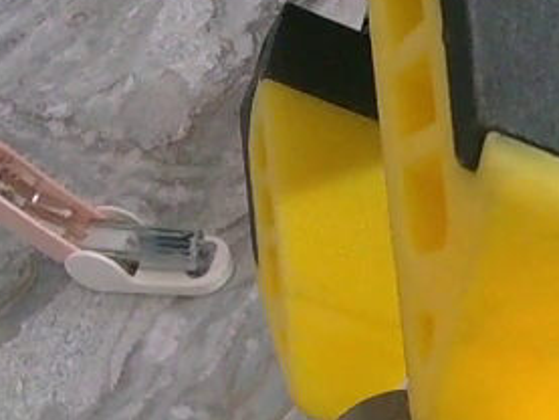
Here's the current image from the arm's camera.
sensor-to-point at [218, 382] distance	31.1 centimetres
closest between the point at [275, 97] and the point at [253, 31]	the point at [275, 97]
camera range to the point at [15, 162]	33.4 centimetres
